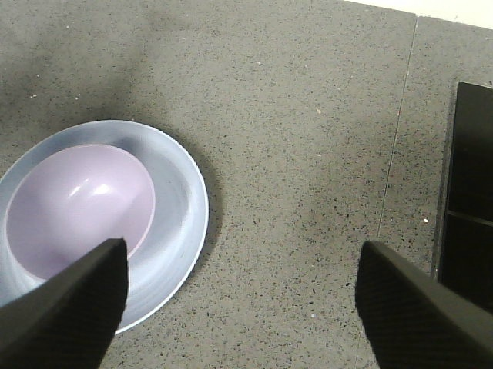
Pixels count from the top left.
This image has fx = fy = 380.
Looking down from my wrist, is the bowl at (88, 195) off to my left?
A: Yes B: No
A: Yes
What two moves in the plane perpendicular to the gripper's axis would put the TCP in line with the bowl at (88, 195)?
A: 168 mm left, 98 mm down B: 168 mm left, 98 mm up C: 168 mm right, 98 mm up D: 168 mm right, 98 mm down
A: 168 mm left, 98 mm down
